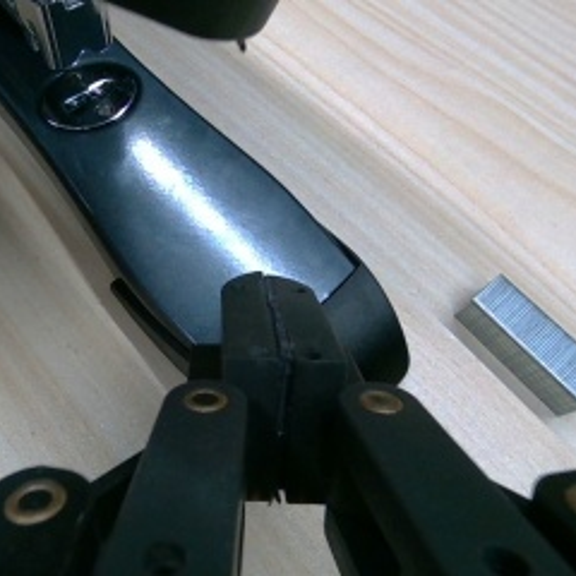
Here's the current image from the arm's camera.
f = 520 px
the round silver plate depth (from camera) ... 141 mm
